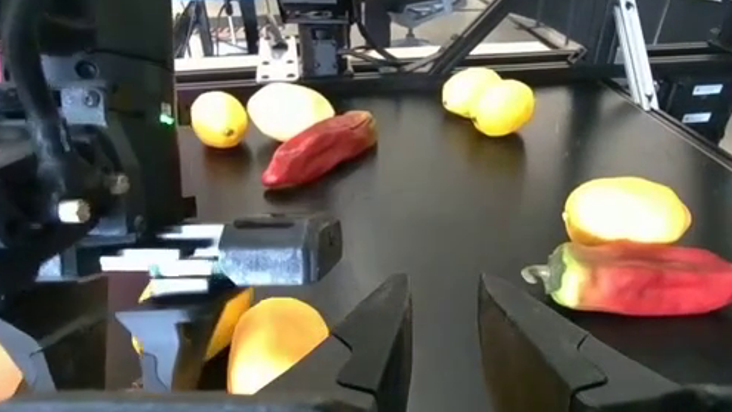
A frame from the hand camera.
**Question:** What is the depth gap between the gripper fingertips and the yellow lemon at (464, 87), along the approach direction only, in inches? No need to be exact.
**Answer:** 17 in

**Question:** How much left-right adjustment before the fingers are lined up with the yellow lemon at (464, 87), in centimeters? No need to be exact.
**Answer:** 5 cm right

